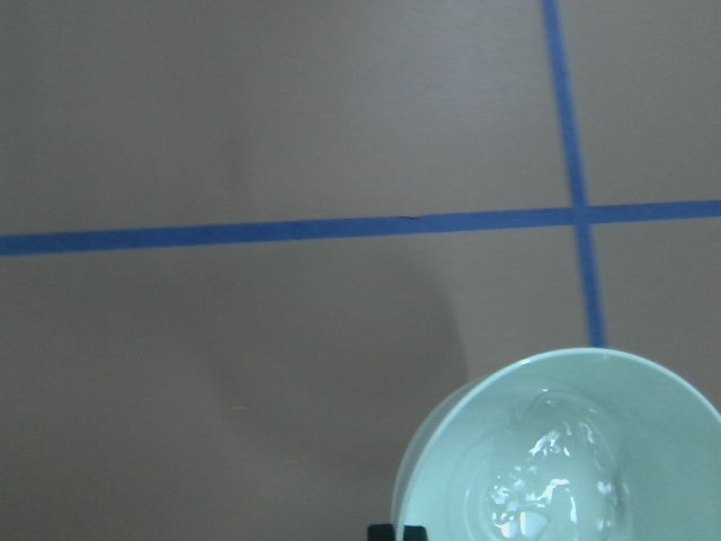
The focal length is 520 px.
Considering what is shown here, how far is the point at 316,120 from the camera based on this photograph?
0.921 ft

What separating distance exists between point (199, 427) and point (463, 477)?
0.132 meters

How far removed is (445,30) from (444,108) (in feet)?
0.146

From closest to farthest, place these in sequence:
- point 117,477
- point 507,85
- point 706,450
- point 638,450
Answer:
point 706,450, point 638,450, point 117,477, point 507,85

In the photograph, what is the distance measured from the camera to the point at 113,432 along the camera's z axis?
26.0 cm

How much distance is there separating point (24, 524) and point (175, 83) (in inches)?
9.14

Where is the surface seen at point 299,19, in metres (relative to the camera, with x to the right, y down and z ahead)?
(-0.033, -0.137, 0.282)

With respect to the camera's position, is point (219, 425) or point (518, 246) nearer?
point (219, 425)

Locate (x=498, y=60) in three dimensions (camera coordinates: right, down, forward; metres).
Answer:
(0.078, -0.120, 0.295)

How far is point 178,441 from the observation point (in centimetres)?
26.3

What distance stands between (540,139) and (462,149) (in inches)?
1.81

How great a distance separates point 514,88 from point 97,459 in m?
0.295

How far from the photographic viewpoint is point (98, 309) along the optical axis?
262 millimetres

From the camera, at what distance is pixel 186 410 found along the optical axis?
0.264 m

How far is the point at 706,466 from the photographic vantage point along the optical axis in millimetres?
188

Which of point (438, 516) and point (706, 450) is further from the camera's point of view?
point (438, 516)

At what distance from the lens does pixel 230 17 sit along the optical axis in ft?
0.913

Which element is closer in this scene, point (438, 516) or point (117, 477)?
point (438, 516)

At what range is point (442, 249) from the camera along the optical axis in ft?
0.934

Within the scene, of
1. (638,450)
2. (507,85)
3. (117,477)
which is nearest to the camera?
(638,450)

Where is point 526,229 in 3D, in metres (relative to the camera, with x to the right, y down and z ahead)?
(0.092, -0.024, 0.291)

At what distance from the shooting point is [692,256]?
0.989 feet

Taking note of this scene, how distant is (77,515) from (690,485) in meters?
0.273
